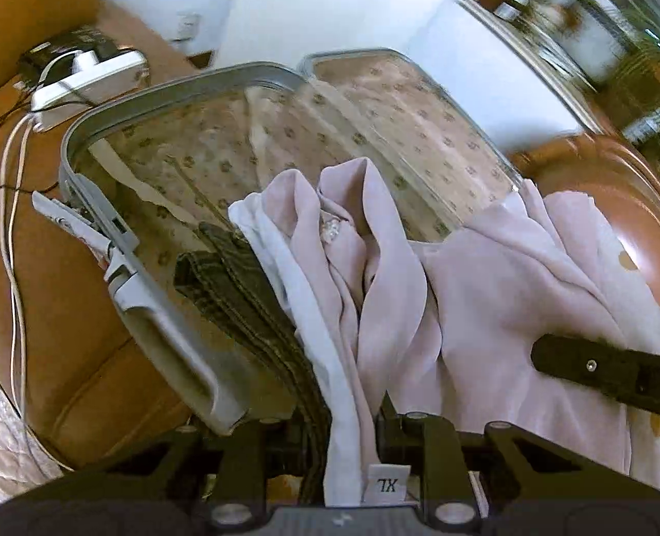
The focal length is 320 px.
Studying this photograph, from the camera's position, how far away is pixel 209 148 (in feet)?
1.406

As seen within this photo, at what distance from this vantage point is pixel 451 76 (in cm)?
102.2

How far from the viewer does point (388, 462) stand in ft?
0.291

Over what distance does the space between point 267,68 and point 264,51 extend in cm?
96.2

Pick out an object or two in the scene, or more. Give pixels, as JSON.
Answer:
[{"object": "dark checked garment", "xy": [238, 281]}, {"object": "tan leather sofa", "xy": [6, 240]}, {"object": "pale pink blouse", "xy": [393, 281]}]

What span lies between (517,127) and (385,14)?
599 millimetres

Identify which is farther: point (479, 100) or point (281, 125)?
point (479, 100)

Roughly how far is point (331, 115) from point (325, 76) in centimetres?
15.4

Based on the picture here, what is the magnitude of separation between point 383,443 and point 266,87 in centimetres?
48.3

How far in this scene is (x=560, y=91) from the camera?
0.811 meters

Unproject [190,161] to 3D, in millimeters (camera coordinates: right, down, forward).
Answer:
(-184, -143, 413)

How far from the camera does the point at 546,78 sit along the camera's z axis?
812mm

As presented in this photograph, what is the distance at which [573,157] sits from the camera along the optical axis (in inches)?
31.40

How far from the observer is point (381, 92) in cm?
71.3

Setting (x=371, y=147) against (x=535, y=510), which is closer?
(x=535, y=510)

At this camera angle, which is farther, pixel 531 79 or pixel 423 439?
pixel 531 79

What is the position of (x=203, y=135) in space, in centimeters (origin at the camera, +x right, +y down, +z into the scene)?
(-16.9, -17.9, 41.2)

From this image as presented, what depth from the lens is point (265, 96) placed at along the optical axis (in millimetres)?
446
